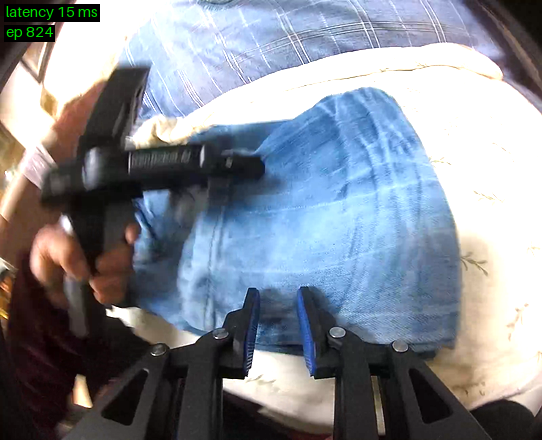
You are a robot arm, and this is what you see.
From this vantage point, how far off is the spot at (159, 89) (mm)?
418 mm
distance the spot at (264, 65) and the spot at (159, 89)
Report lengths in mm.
330 mm
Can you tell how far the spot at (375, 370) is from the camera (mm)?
65 mm
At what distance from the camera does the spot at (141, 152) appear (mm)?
113 mm
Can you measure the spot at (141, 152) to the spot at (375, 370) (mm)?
182 mm
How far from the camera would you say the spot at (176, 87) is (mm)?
410 mm
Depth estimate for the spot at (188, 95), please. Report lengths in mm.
423 mm
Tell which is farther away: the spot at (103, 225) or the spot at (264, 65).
the spot at (264, 65)
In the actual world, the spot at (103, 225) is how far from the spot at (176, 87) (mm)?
516 mm
